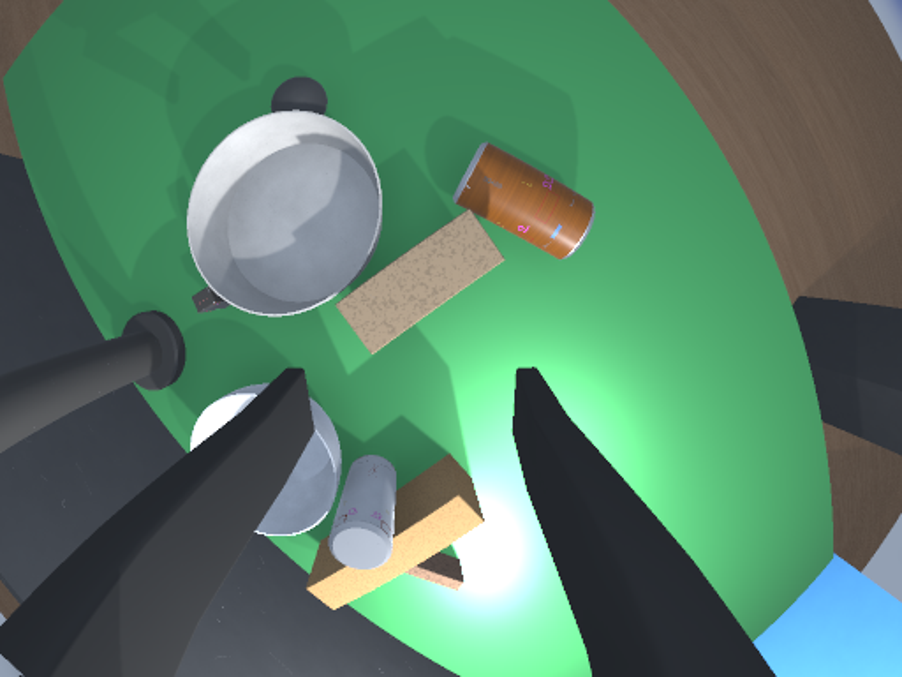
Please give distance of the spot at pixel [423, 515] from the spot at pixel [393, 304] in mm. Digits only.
192
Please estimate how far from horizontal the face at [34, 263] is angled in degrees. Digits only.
90
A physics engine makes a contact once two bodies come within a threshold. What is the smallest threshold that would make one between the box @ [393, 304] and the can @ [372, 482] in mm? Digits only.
128
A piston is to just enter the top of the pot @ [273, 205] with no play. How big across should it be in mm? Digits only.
175
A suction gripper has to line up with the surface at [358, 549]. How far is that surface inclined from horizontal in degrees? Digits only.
0
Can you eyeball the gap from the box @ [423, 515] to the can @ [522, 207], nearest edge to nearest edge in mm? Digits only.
231
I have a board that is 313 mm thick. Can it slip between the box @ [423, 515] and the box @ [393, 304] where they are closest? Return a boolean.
False
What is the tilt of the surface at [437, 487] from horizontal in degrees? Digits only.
90
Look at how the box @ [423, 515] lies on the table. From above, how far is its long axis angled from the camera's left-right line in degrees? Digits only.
37
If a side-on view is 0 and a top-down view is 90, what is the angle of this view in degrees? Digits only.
80
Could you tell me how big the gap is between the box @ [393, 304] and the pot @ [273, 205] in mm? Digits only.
7
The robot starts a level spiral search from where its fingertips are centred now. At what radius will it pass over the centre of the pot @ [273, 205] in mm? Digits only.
149
